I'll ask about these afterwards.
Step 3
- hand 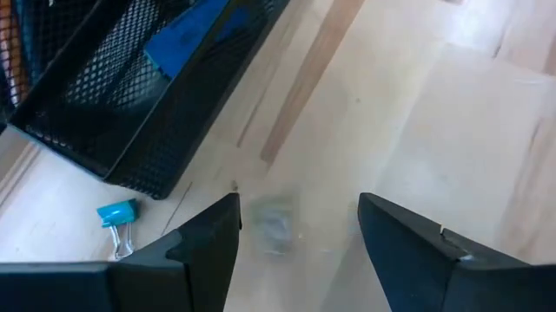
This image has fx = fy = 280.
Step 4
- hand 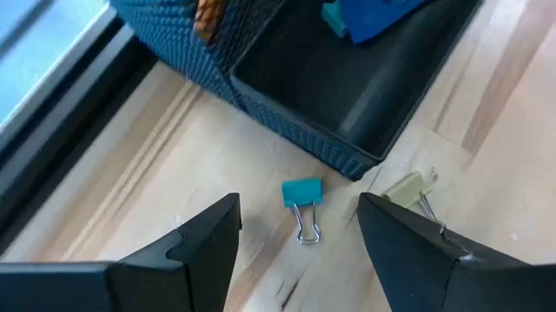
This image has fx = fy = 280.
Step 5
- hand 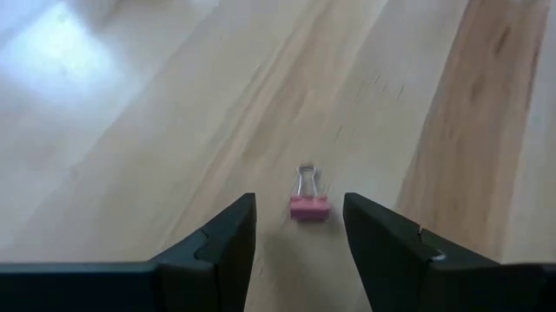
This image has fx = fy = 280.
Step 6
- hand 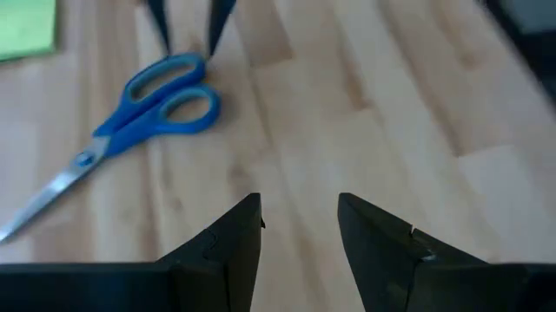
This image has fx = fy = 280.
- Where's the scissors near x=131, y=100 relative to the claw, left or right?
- Left
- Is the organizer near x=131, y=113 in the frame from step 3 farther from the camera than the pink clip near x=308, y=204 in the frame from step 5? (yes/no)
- Yes
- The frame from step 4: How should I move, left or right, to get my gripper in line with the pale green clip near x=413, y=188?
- Right
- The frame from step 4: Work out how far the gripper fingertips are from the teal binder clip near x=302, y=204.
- About 0.3 centimetres
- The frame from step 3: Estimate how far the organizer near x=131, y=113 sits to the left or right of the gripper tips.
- 8.4 centimetres left
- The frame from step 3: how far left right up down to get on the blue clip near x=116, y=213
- 8.3 centimetres left, 1.0 centimetres down
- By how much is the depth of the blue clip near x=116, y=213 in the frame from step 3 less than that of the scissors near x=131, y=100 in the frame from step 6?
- 9.5 centimetres
